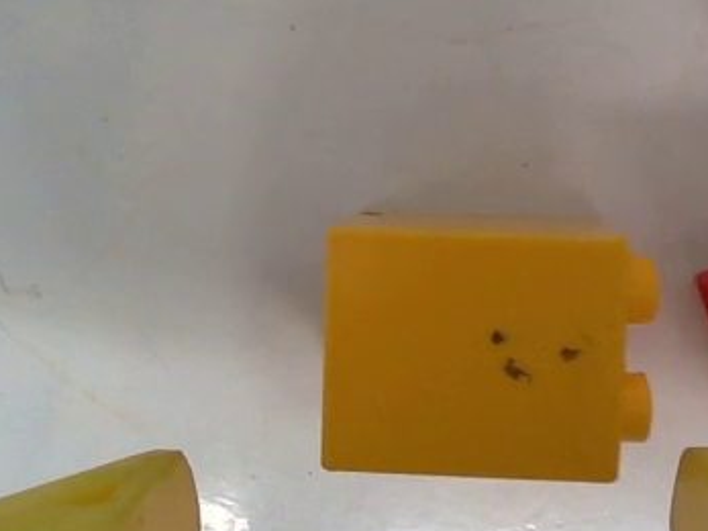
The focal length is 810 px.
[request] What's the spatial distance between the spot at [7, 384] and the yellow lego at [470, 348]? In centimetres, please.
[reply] 9 cm
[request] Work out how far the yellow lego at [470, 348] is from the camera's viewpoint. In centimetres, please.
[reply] 10 cm
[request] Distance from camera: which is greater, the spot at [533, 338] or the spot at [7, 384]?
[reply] The spot at [7, 384]
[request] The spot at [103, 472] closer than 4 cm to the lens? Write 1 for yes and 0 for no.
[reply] 0
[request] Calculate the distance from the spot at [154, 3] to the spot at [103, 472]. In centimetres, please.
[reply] 8 cm
